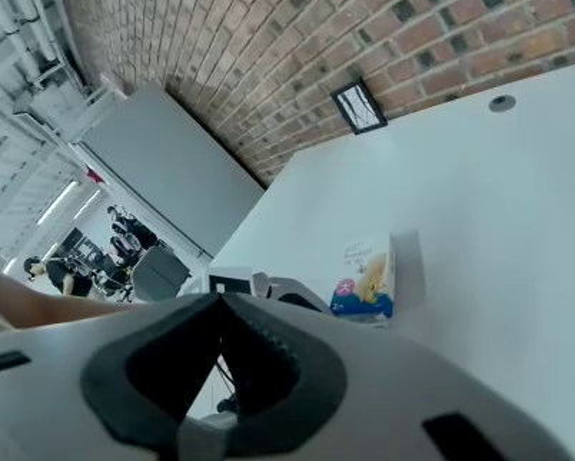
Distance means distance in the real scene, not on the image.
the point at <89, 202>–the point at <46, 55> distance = 377.7 cm
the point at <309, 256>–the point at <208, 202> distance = 76.8 cm
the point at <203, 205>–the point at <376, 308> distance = 96.8 cm
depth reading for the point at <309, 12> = 39.4 cm
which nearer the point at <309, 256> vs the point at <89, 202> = the point at <309, 256>
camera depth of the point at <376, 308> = 28.3 cm
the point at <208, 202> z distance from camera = 106.4 cm
